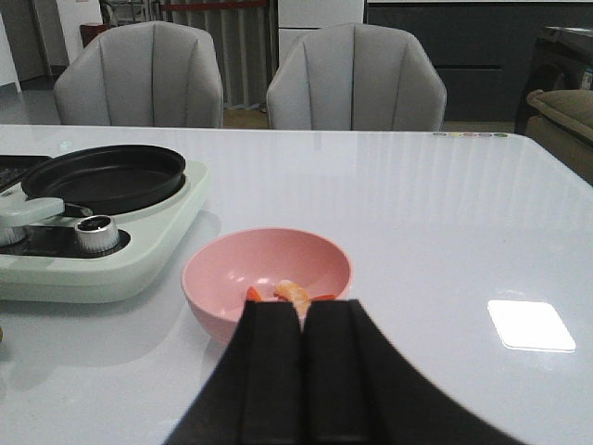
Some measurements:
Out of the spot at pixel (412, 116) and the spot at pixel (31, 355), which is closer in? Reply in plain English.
Comparing the spot at pixel (412, 116) and the spot at pixel (31, 355), the smaller distance from the camera belongs to the spot at pixel (31, 355).
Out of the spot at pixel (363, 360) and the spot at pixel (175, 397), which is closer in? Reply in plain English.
Comparing the spot at pixel (363, 360) and the spot at pixel (175, 397), the smaller distance from the camera belongs to the spot at pixel (363, 360).
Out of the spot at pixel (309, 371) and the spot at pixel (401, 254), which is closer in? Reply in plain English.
Comparing the spot at pixel (309, 371) and the spot at pixel (401, 254), the smaller distance from the camera belongs to the spot at pixel (309, 371).
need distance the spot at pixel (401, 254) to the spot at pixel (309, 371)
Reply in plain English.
The distance of the spot at pixel (401, 254) from the spot at pixel (309, 371) is about 40.1 cm.
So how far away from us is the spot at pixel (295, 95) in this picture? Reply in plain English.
The spot at pixel (295, 95) appears at a camera distance of 122.3 cm.
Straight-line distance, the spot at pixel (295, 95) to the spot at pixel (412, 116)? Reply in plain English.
The spot at pixel (295, 95) and the spot at pixel (412, 116) are 31.5 cm apart.
